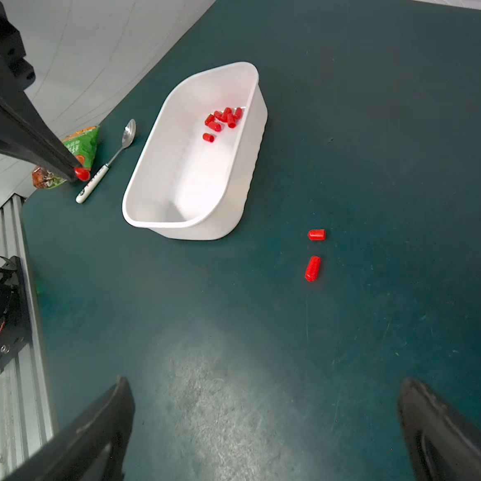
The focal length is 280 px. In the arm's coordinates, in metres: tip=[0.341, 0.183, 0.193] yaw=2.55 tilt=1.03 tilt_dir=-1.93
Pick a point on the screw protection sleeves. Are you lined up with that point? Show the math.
Screw protection sleeves: at (222, 119)
Going straight down, the gripper lands at: (333, 410)
Offset right in the image: about -0.131 m
Offset up in the image: about 0.390 m
Image right, in the arm's axes = (cos(yaw), sin(yaw)) = (cos(2.55), sin(2.55)) = (-0.830, 0.558)
Image up, in the arm's axes = (-sin(yaw), cos(yaw)) = (-0.558, -0.830)
Move = offset right * image right + offset up * image up = -0.131 * (-0.830, 0.558) + 0.390 * (-0.558, -0.830) = (-0.109, -0.397) m
Goal = tip + move = (0.341, 0.183) + (-0.109, -0.397) = (0.232, -0.214) m
Length of the move = sqrt((-0.109)^2 + (-0.397)^2) = 0.412 m
Lined up (within 0.02 m)? 0.412 >= 0.02, so no
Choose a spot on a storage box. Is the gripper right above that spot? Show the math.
Storage box: at (192, 188)
Going straight down, the gripper lands at: (333, 410)
Offset right in the image: about -0.183 m
Offset up in the image: about 0.283 m
Image right, in the arm's axes = (cos(yaw), sin(yaw)) = (cos(2.55), sin(2.55)) = (-0.830, 0.558)
Image up, in the arm's axes = (-sin(yaw), cos(yaw)) = (-0.558, -0.830)
Move = offset right * image right + offset up * image up = -0.183 * (-0.830, 0.558) + 0.283 * (-0.558, -0.830) = (-0.006, -0.337) m
Goal = tip + move = (0.341, 0.183) + (-0.006, -0.337) = (0.335, -0.154) m
Length of the move = sqrt((-0.006)^2 + (-0.337)^2) = 0.337 m
Lined up (within 0.02 m)? 0.337 >= 0.02, so no
